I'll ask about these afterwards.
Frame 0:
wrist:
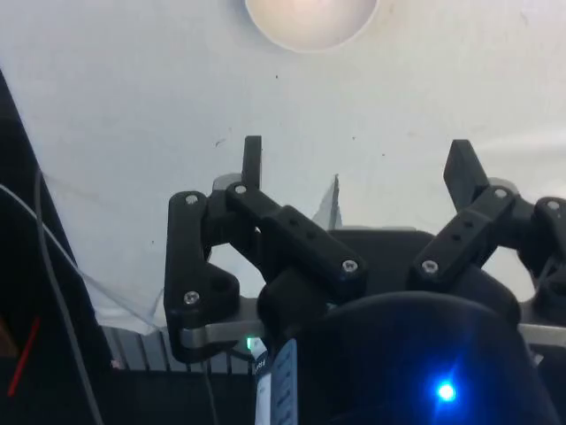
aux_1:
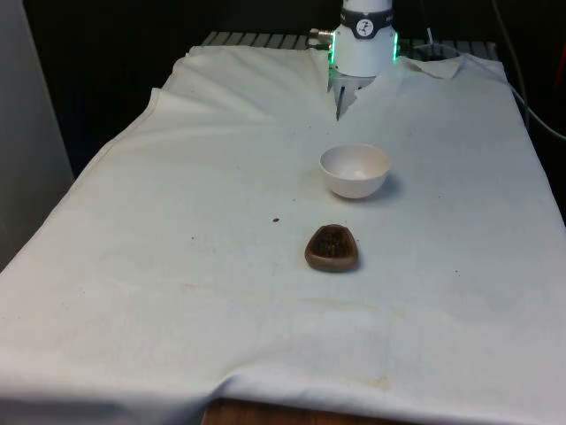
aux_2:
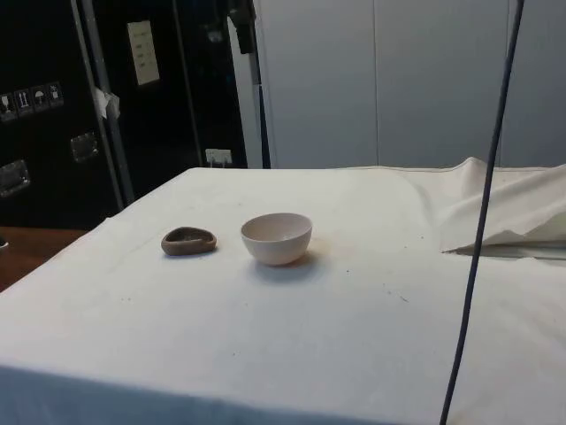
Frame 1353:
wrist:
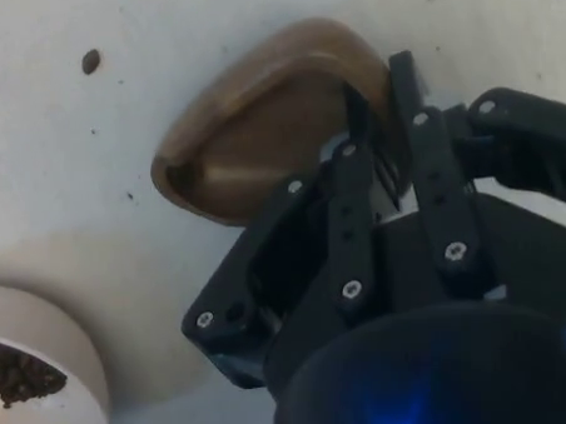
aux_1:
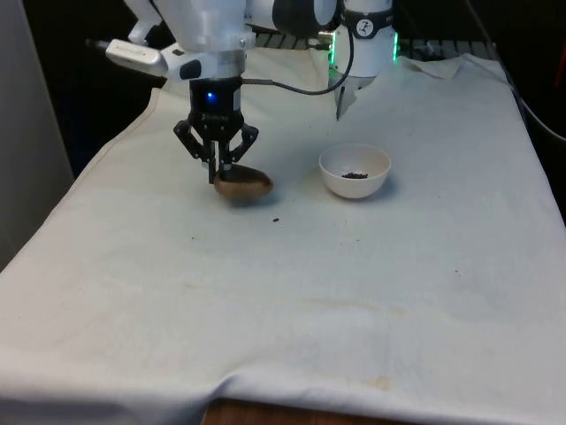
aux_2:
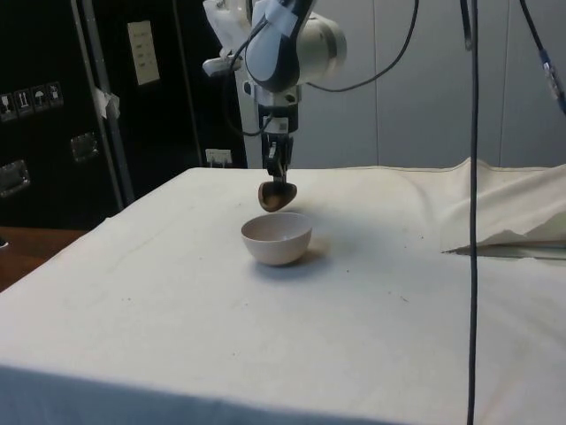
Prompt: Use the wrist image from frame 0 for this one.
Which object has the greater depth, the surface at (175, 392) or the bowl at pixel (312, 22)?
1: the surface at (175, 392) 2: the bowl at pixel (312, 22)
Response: 1

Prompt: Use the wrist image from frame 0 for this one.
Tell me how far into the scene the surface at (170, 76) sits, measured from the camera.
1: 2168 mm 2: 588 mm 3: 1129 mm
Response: 2

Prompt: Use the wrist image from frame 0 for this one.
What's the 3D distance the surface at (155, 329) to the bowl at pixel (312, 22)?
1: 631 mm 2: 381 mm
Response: 1

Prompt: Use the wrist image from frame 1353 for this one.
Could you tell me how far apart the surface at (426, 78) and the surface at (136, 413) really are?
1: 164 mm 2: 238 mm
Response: 2

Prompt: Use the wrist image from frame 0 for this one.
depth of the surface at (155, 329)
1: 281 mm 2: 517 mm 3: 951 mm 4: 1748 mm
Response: 3

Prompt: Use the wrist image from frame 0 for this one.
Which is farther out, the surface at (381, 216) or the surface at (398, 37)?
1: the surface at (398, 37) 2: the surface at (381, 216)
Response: 2

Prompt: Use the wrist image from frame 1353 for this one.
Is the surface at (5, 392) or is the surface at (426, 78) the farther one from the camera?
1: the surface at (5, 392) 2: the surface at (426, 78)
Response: 1

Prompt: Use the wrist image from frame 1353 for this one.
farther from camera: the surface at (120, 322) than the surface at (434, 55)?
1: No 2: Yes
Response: 2

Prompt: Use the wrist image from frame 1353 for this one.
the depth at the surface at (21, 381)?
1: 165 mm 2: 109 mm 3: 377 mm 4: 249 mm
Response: 3

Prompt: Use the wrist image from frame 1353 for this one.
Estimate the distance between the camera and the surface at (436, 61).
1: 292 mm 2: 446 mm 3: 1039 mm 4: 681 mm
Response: 1

